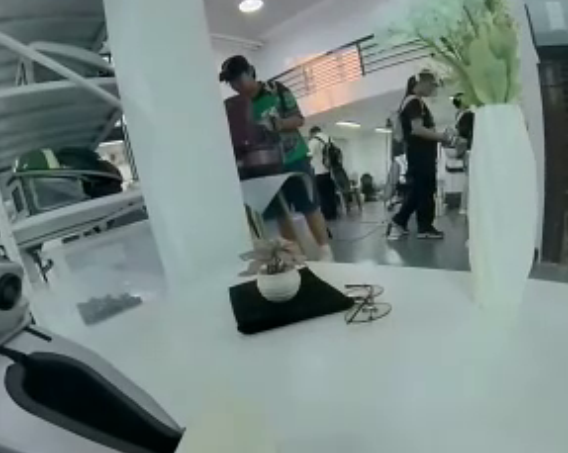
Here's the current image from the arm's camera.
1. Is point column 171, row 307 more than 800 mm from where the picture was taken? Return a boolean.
False
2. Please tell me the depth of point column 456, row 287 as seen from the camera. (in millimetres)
Roughly 368 mm.
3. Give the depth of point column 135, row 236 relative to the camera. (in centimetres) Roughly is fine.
127 cm, roughly.
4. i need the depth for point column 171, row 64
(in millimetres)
About 897 mm from the camera.
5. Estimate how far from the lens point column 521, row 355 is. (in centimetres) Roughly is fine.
Looks like 20 cm.
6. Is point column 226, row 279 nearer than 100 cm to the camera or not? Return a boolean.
True
